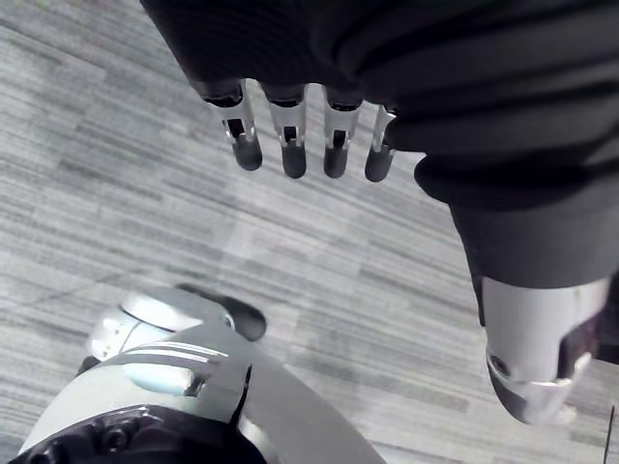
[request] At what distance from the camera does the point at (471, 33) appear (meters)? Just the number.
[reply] 0.048
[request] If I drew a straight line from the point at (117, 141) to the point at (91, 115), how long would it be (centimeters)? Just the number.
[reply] 5.7
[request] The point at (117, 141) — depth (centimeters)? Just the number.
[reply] 50.3
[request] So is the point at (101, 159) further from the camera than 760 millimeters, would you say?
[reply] nope
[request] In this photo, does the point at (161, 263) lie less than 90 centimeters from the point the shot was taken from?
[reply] yep
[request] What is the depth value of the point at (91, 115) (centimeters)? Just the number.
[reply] 49.4
